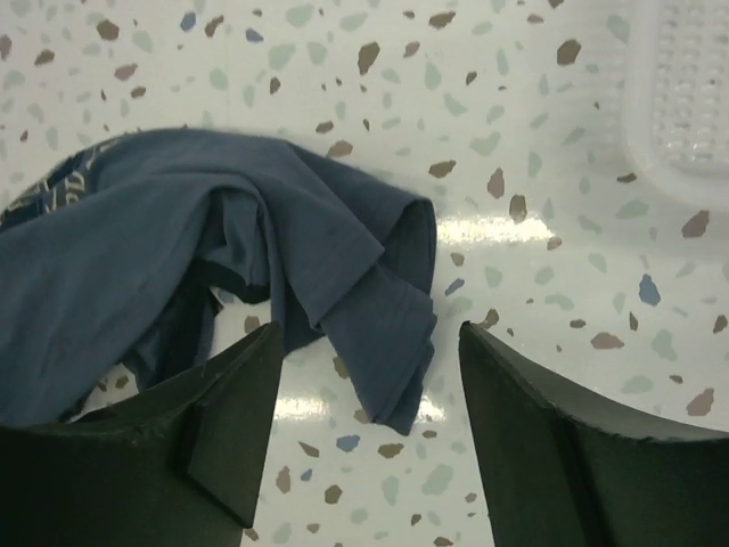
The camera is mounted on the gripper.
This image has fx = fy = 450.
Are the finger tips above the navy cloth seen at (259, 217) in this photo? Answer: No
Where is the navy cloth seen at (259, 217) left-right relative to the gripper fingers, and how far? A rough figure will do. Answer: Left by 6 cm
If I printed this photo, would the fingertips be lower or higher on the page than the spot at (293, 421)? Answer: Higher
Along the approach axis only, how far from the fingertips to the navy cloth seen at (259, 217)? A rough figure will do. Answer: Around 11 cm
